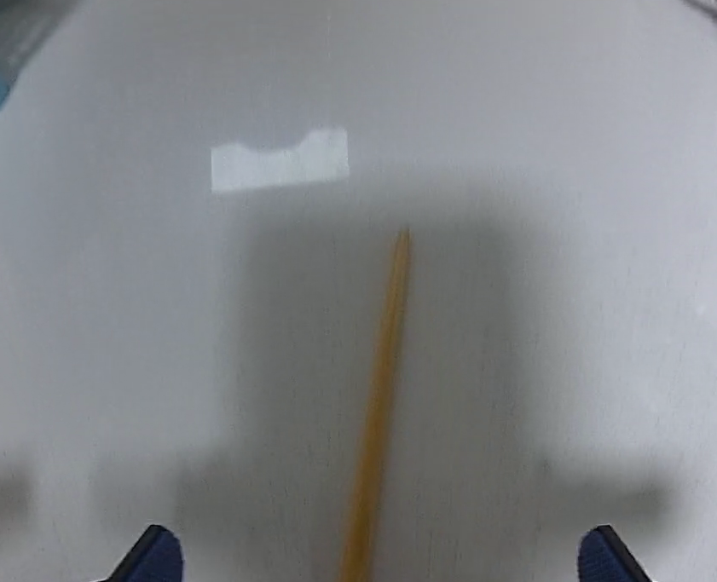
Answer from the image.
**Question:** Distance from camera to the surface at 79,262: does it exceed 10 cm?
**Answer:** Yes

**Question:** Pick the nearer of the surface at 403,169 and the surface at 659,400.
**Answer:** The surface at 659,400

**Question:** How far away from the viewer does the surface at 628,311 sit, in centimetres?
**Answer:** 16.9 cm

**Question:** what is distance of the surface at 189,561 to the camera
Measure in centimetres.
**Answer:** 14.0 cm

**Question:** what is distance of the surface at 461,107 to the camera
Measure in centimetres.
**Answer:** 20.9 cm

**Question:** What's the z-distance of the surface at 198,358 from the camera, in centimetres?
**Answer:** 16.8 cm

